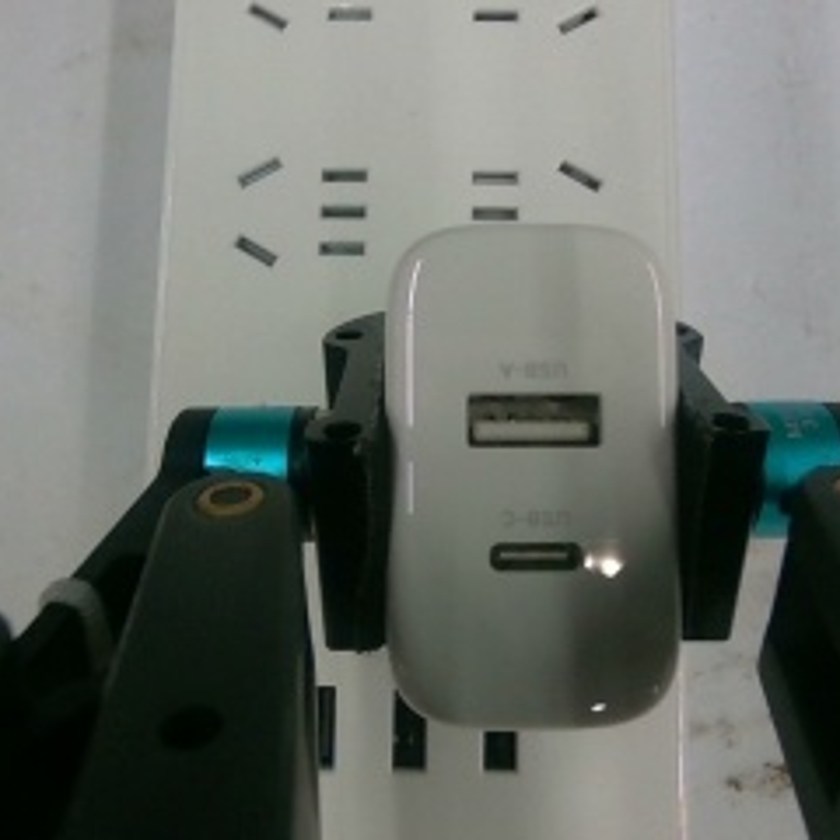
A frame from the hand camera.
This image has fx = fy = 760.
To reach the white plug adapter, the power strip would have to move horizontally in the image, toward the right.
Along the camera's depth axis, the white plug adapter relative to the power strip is closer.
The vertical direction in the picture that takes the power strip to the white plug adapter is down.
